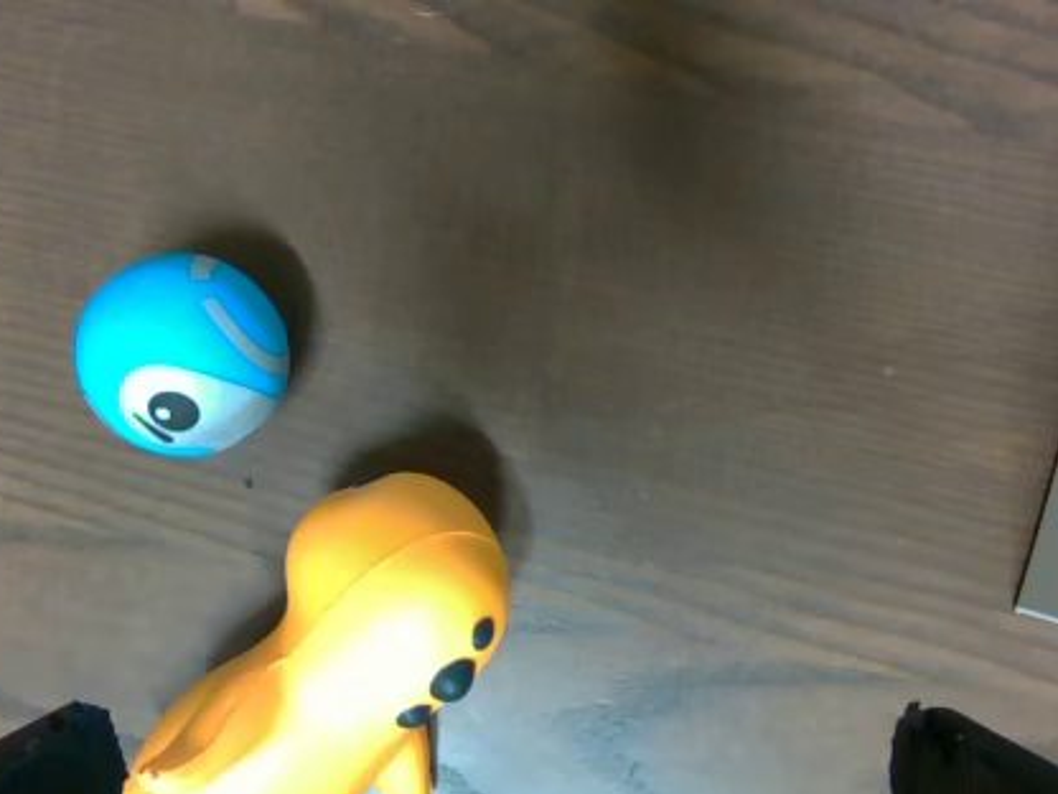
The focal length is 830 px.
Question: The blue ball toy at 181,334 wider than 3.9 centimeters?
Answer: Yes

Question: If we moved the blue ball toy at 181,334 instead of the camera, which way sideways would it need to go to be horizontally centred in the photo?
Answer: Right

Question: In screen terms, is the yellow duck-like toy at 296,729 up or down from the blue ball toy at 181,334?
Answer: Down

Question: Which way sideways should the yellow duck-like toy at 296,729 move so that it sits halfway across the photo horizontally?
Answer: Right

